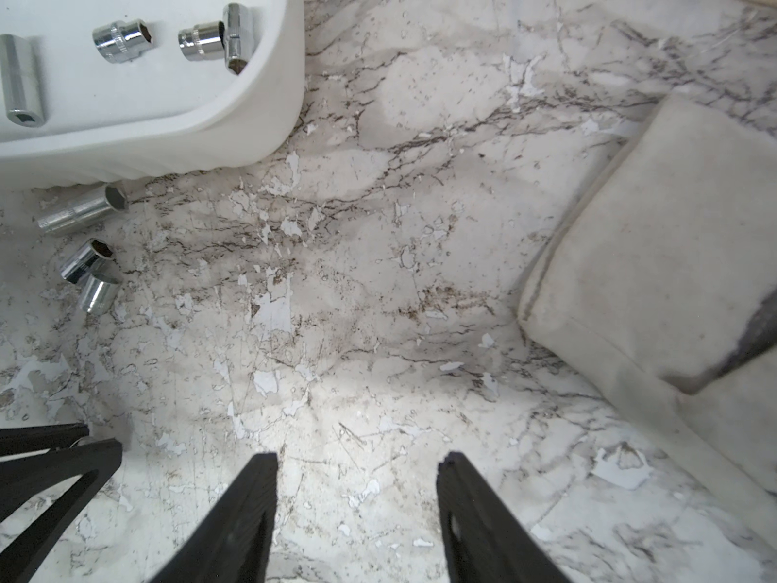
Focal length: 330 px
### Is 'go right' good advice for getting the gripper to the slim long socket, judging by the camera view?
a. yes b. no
b

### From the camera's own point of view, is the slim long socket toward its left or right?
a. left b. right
a

